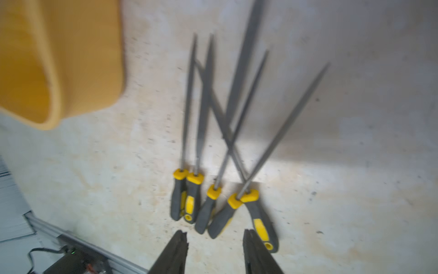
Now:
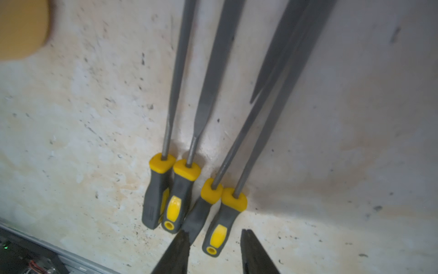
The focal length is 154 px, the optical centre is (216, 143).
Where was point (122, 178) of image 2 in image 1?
[157, 188]
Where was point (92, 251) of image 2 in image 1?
[134, 252]
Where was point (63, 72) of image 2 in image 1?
[126, 126]
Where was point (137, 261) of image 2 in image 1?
hidden
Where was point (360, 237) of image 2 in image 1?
[311, 217]
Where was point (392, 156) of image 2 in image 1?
[307, 158]
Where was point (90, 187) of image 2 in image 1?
[136, 196]
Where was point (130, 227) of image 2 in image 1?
[161, 227]
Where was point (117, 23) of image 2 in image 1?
[156, 101]
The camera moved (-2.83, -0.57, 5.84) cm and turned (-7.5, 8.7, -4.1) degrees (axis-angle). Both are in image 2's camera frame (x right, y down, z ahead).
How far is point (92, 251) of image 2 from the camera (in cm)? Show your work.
Match in image 1: (134, 252)
Lens distortion: small, but non-square pixels can throw off triangulation
Depth ≈ 22.5 cm
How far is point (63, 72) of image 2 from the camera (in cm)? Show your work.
Match in image 1: (126, 126)
Lens distortion: small, but non-square pixels can throw off triangulation
Depth ≈ 10.1 cm
